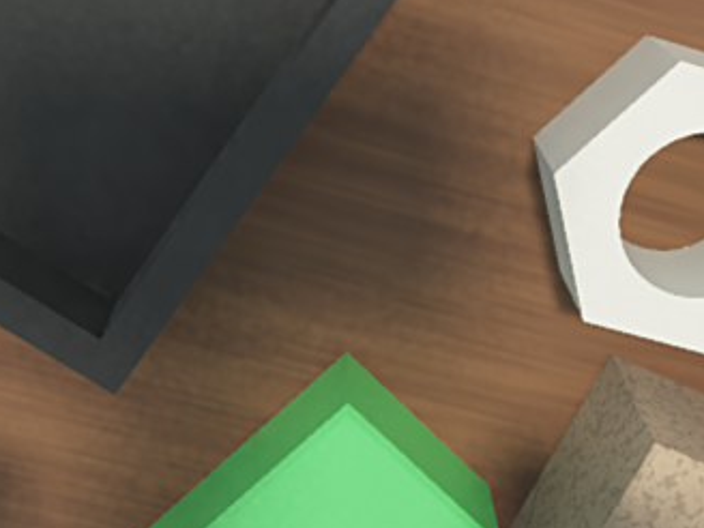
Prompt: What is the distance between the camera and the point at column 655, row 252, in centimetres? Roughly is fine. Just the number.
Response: 20

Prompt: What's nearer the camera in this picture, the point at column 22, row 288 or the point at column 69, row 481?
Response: point at column 22, row 288

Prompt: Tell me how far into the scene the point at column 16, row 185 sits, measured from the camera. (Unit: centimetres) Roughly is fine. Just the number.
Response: 19

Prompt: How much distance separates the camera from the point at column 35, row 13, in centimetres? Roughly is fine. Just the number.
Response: 18

